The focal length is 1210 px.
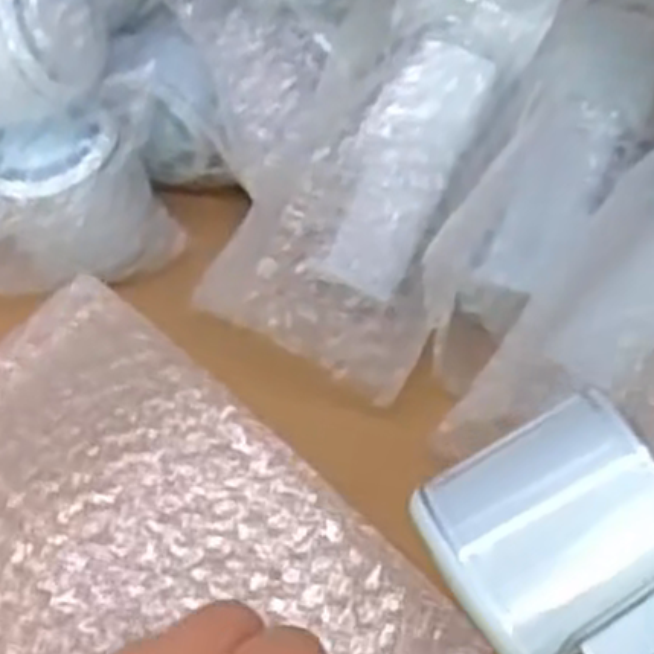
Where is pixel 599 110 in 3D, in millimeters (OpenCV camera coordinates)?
(109, -86, 488)

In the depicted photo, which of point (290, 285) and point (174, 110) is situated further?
point (174, 110)

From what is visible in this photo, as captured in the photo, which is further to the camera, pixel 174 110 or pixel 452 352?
pixel 174 110

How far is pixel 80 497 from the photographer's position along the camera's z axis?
410 mm

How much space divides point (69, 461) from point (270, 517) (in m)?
0.074

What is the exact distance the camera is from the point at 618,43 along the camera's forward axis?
492 mm

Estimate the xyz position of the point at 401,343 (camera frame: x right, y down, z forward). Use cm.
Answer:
(2.7, 0.6, 44.1)

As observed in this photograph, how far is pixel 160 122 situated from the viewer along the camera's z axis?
51.0 centimetres

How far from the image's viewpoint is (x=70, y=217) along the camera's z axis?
46.9 cm

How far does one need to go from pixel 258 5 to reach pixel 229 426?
178 mm

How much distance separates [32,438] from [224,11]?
0.189m

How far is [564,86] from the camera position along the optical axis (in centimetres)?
48.7

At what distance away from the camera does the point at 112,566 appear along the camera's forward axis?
1.308 feet

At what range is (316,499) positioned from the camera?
1.325 ft

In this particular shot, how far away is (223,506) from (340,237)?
0.104m

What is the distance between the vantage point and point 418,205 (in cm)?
44.0

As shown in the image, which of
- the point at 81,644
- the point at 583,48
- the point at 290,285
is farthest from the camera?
the point at 583,48

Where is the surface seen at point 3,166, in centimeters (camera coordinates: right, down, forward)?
(-12.4, -6.1, 47.0)

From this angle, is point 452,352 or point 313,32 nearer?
point 452,352

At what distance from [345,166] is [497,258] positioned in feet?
0.221

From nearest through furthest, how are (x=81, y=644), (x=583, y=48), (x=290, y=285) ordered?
(x=81, y=644), (x=290, y=285), (x=583, y=48)

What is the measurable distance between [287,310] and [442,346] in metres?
0.058

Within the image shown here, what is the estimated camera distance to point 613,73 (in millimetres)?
491
